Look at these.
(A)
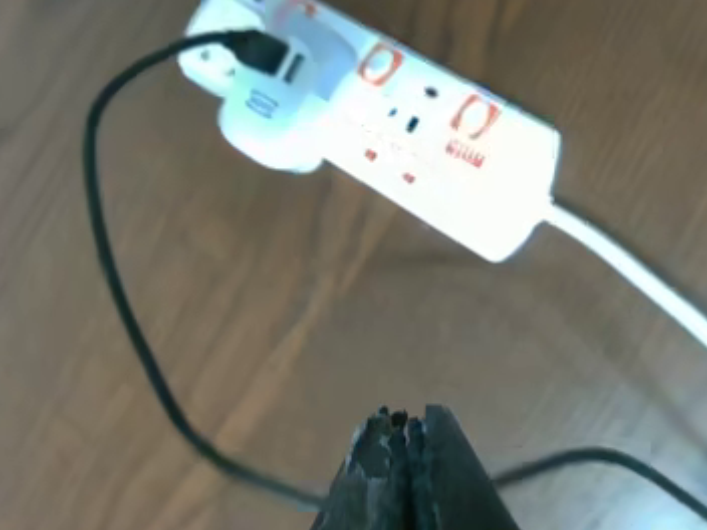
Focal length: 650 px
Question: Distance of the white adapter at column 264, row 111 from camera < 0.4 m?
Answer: yes

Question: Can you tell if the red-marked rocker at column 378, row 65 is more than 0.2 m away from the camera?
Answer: yes

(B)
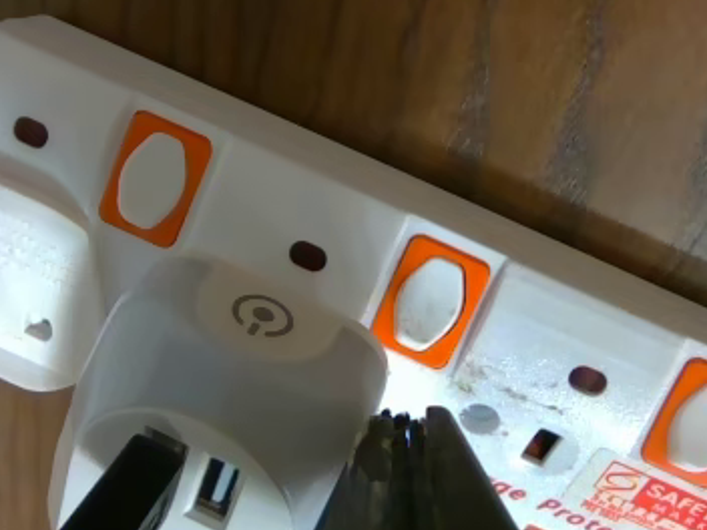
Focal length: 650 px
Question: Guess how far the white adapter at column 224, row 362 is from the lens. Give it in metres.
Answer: 0.09 m

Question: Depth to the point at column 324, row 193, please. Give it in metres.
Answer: 0.11 m

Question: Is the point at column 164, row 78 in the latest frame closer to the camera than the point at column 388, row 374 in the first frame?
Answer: yes

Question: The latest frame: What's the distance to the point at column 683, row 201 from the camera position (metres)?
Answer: 0.12 m

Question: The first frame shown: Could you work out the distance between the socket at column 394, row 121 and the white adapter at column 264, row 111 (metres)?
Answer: 0.06 m

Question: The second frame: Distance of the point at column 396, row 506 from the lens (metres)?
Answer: 0.07 m

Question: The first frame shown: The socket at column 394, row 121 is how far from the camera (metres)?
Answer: 0.30 m

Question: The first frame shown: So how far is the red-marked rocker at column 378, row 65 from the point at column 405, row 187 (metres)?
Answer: 0.06 m

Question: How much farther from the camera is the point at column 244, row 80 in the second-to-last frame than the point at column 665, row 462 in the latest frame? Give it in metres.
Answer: 0.18 m

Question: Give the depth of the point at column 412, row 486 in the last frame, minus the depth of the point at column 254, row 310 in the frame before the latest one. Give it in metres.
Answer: -0.29 m

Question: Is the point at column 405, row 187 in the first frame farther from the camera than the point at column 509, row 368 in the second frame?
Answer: yes

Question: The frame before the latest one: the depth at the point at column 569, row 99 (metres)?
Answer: 0.30 m

